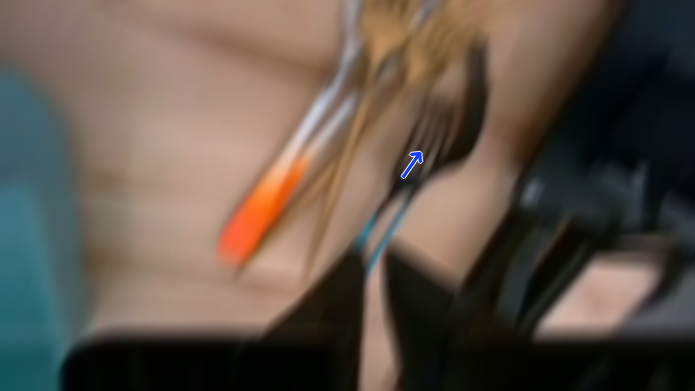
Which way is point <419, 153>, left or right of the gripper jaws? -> right
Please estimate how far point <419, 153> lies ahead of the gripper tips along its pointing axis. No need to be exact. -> about 4 inches
